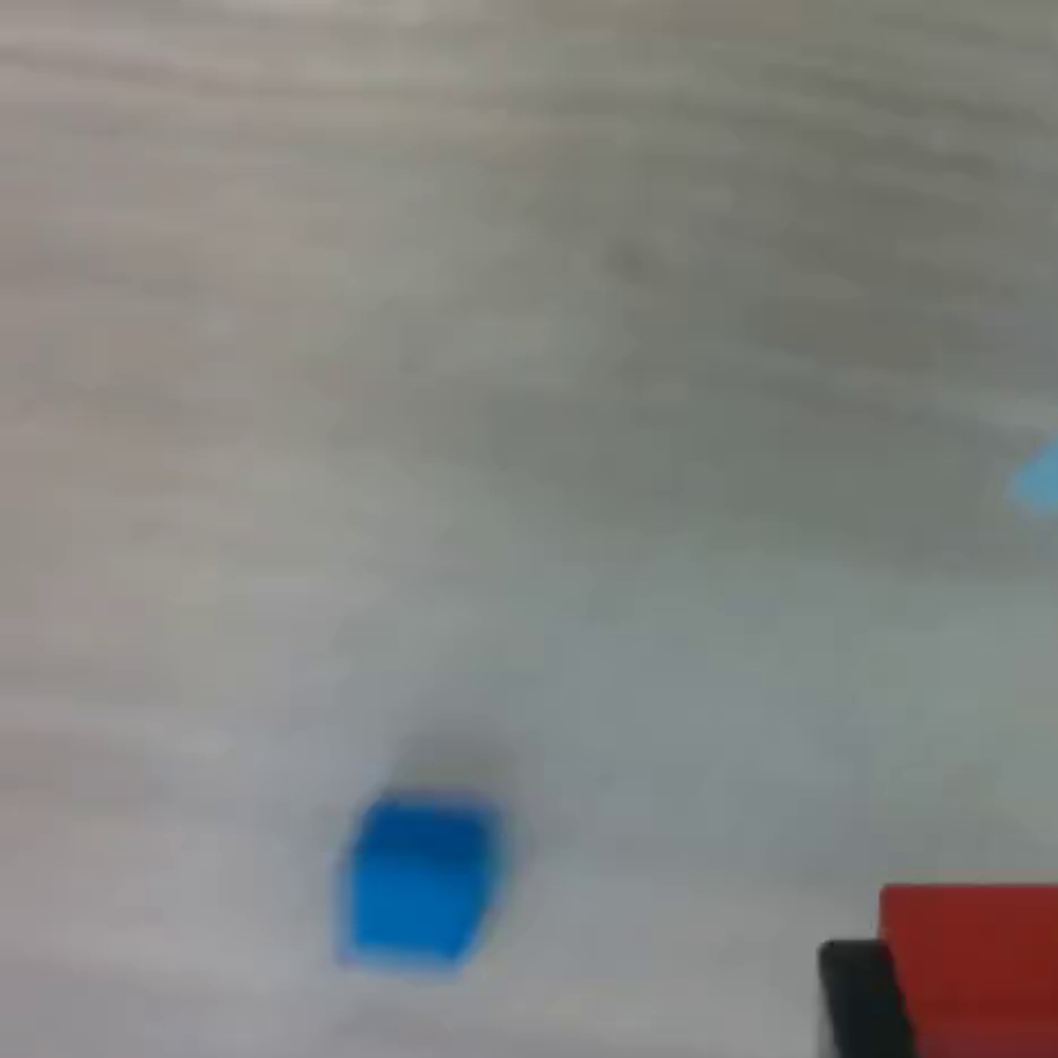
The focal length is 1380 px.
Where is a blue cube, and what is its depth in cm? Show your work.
Location: (424, 862)
Opposite edges: (415, 963), (428, 795)
Size in the image = √((428 − 415)² + (963 − 795)²) = 169 px
Real size ≈ 3.5 cm
Distance = focal length × real size ÷ size in the image = 1380 × 3.5 ÷ 169 = 28.6 cm
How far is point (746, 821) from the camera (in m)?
0.30
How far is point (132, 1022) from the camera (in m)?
0.34
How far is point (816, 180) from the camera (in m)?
0.24
